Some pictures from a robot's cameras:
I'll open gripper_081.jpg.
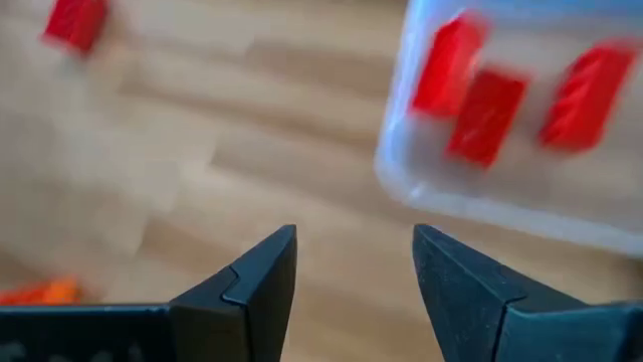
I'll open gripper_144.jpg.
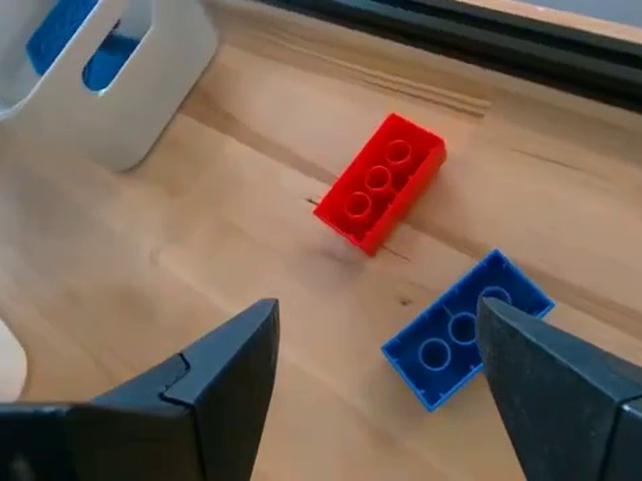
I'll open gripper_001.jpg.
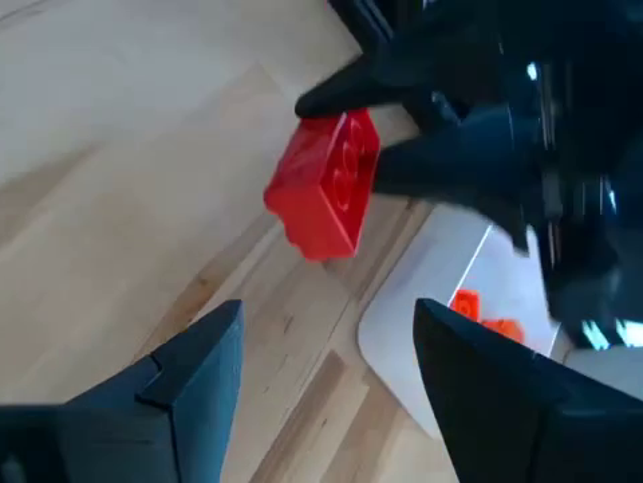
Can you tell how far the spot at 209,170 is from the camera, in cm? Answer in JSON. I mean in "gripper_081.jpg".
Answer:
{"result_cm": 27.8}
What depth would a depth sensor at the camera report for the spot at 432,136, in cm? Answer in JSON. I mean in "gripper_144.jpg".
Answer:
{"result_cm": 19.9}
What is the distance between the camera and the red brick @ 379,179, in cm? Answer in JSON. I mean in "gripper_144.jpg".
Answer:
{"result_cm": 20.8}
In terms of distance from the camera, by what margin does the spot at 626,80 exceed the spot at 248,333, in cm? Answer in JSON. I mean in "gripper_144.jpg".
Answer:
{"result_cm": 10.8}
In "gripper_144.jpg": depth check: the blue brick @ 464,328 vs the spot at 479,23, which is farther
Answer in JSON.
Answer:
{"result": "spot at 479,23"}
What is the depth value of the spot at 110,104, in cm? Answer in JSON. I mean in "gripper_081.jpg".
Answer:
{"result_cm": 30.0}
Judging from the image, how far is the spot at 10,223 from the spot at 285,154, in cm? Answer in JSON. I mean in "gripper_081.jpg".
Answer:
{"result_cm": 28.3}
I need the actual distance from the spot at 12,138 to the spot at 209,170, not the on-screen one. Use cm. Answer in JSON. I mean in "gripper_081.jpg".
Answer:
{"result_cm": 21.7}
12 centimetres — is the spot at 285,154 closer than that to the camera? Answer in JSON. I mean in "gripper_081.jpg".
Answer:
{"result": false}
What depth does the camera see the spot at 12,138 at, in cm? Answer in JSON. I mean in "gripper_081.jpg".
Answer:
{"result_cm": 31.9}
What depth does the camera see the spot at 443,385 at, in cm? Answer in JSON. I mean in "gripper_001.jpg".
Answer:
{"result_cm": 9.0}
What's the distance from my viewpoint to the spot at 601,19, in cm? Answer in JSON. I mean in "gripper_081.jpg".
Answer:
{"result_cm": 22.6}
